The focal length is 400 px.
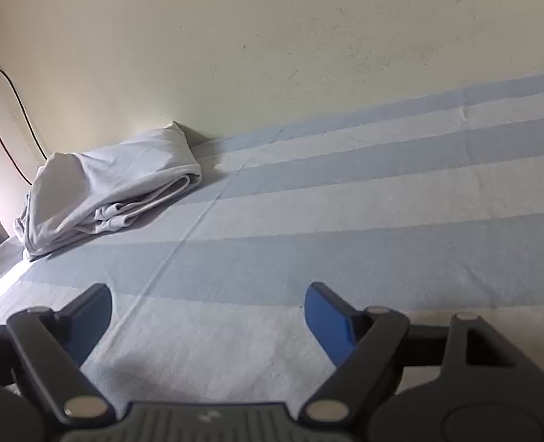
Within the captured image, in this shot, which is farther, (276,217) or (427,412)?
(276,217)

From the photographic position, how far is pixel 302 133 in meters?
0.414

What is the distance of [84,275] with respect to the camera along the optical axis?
318 millimetres

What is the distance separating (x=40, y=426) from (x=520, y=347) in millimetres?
150

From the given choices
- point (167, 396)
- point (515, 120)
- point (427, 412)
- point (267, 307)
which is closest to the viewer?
point (427, 412)

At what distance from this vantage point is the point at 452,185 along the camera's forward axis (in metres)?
0.229

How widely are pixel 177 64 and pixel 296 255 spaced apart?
35.0 cm

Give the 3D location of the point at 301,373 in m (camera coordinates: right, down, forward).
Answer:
(0.014, 0.063, 0.161)

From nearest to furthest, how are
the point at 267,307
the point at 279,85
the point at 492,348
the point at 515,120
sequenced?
the point at 492,348 → the point at 267,307 → the point at 515,120 → the point at 279,85

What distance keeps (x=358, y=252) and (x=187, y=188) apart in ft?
0.735

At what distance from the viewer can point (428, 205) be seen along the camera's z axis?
223mm

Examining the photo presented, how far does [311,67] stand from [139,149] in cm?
22.0

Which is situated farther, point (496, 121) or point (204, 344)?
point (496, 121)

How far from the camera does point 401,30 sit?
0.362 m

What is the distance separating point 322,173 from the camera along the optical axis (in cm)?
31.4

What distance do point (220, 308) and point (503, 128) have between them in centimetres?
23.1

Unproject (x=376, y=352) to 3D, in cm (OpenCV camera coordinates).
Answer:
(2.2, 2.7, 8.0)

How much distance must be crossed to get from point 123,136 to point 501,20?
1.738 ft

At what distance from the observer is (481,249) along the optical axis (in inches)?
6.97

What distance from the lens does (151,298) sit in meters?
0.251

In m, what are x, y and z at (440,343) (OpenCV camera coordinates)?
(0.041, 0.029, 0.089)

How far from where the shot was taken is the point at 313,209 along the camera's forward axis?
27.0cm
